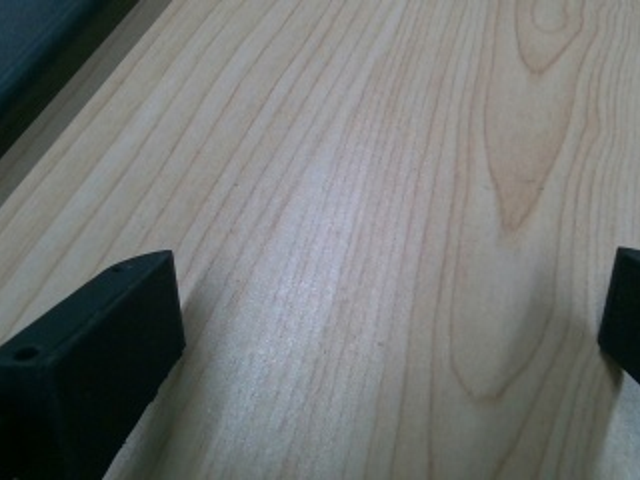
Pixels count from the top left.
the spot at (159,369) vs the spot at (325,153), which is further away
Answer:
the spot at (325,153)
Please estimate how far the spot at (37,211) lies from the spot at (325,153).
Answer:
around 101 millimeters
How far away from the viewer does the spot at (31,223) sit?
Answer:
around 151 millimeters
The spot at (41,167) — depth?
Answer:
around 163 millimeters
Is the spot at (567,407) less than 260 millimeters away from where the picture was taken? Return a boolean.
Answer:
true
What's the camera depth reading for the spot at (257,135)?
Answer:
around 165 millimeters
